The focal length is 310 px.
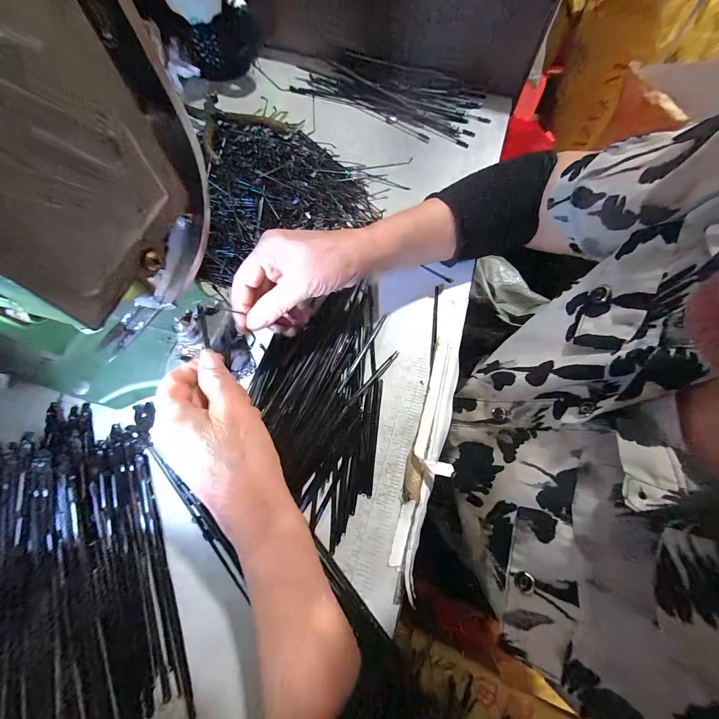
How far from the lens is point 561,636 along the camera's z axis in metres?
0.165

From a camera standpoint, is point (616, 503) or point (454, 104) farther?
point (454, 104)

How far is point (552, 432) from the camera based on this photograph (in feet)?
0.753

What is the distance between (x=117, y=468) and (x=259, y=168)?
339mm

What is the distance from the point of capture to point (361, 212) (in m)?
0.360

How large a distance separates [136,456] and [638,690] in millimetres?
335

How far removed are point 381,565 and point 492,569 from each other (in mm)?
79

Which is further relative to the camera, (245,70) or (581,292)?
(245,70)

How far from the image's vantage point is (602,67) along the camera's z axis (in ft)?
3.619

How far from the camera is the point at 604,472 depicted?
18.3 centimetres

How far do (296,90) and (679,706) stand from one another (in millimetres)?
648

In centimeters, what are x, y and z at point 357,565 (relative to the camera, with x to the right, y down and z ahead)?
(-0.2, 15.8, 23.8)

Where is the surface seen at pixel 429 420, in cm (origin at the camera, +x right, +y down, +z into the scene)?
(6.1, 5.4, 27.4)

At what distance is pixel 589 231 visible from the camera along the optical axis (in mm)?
255

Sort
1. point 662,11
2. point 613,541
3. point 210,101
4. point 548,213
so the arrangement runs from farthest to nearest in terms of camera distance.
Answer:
point 662,11 → point 210,101 → point 548,213 → point 613,541

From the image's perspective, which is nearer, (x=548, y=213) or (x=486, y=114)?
(x=548, y=213)

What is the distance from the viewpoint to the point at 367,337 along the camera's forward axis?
30.5 centimetres

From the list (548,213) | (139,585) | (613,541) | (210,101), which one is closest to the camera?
(613,541)

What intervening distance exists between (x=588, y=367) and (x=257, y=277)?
0.812ft

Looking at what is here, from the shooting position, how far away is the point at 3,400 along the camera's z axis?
0.917ft

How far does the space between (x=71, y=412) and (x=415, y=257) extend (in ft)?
1.101

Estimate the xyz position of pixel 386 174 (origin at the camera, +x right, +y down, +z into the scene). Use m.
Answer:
(0.034, -0.229, 0.386)

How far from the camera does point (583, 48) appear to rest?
1.100m
